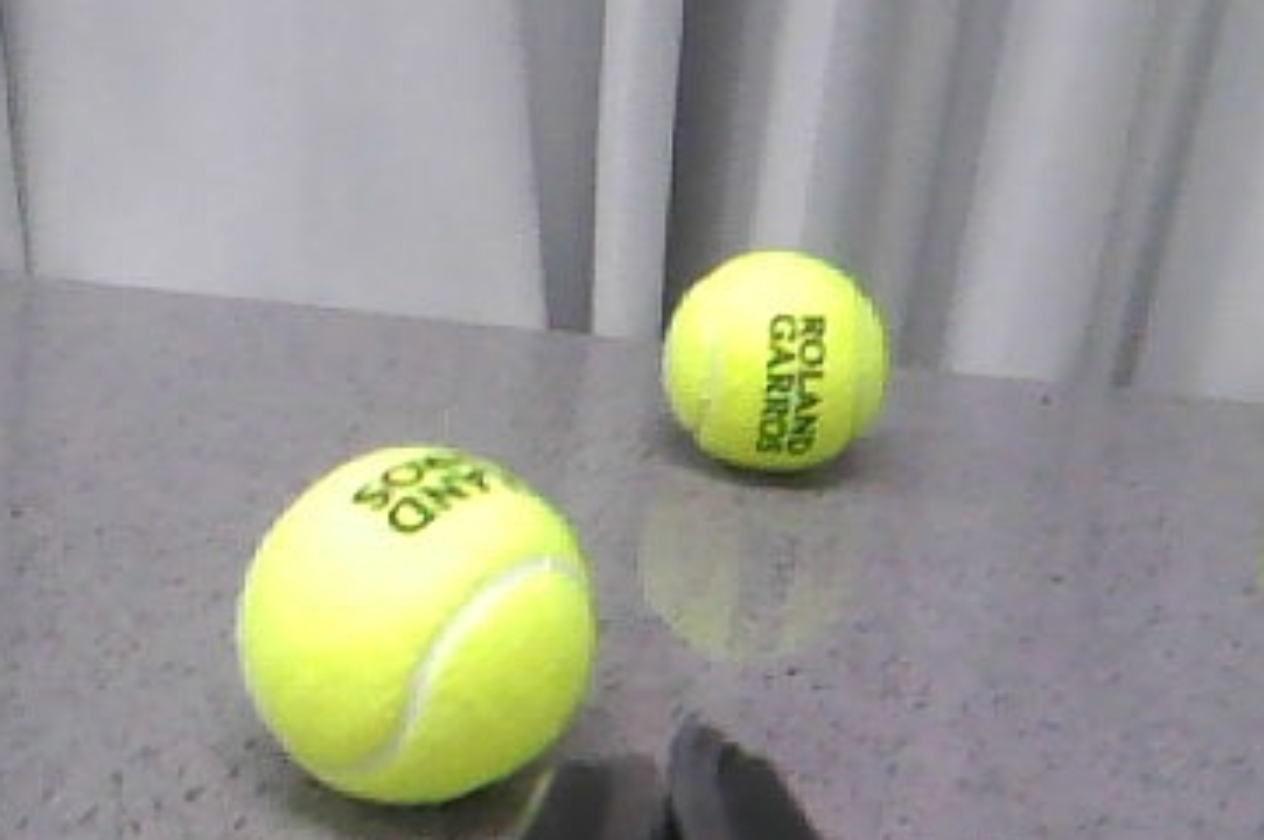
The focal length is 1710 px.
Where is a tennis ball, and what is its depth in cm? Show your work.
Position in the image: (418, 600)
Endpoints: (239, 626), (593, 626)
Span in pixels = 593 - 239 = 354 px
Physical span ≈ 6.6 cm
Depth = focal length × physical span / span in pixels = 1710 × 6.6 / 354 = 31.9 cm
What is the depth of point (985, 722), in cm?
39.7
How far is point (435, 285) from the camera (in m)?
0.66
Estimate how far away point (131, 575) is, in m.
0.42
